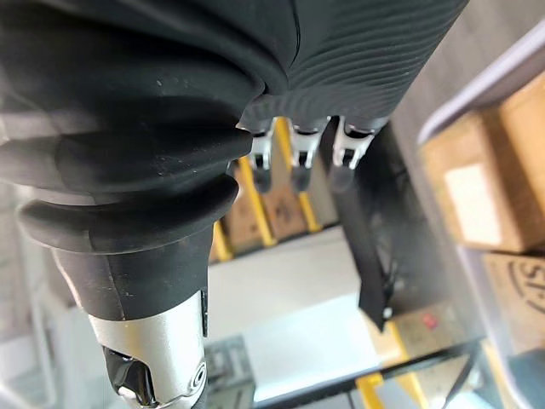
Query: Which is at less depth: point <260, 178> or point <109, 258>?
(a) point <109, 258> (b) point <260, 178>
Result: (a) point <109, 258>
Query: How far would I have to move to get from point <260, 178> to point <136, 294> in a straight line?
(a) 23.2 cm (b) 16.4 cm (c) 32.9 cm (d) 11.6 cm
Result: (d) 11.6 cm
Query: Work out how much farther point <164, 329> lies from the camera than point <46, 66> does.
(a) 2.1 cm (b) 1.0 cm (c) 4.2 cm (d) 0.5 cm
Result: (c) 4.2 cm
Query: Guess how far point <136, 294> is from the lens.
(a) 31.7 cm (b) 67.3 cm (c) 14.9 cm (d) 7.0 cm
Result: (d) 7.0 cm
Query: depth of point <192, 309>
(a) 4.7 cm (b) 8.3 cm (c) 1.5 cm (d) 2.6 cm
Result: (b) 8.3 cm
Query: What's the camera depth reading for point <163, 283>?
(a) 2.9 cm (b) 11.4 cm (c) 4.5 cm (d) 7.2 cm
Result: (d) 7.2 cm
